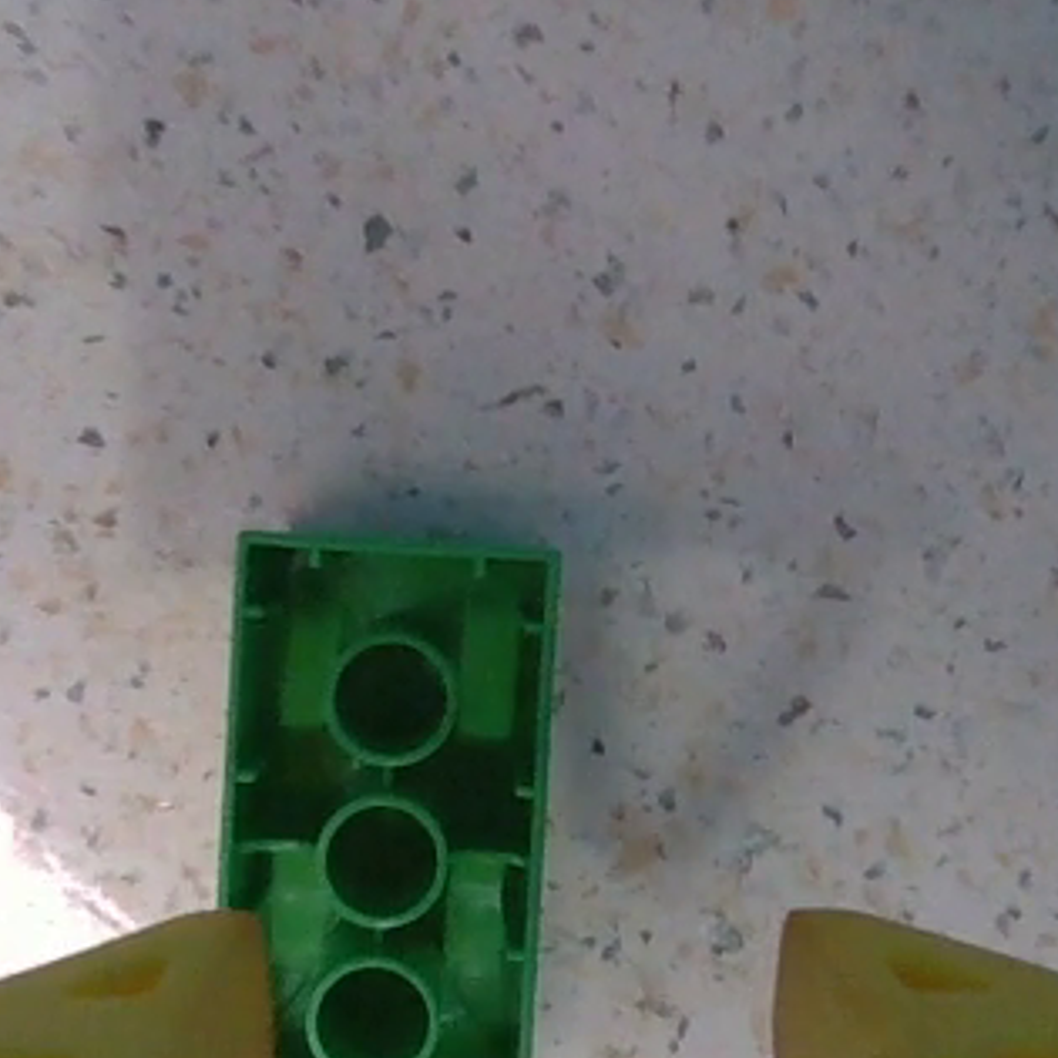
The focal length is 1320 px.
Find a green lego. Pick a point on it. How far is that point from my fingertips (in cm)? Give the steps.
Where the fingertips would meet: pixel (521, 979), depth: about 9.3 cm
Green lego: pixel (398, 663), depth: about 13.6 cm
Ahead = object depth - fingertip depth = 13.6 - 9.3 = 4.3 cm
Right of the fingertips: about -1.2 cm
Down from the fingertips: about -1.7 cm
Distance = sqrt(ahead^2 + right^2 + down^2) = sqrt(4.3^2 + (-1.2)^2 + (-1.7)^2) = 4.8 cm
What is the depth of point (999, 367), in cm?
15.3
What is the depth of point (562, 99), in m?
0.15
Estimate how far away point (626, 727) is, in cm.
15.1
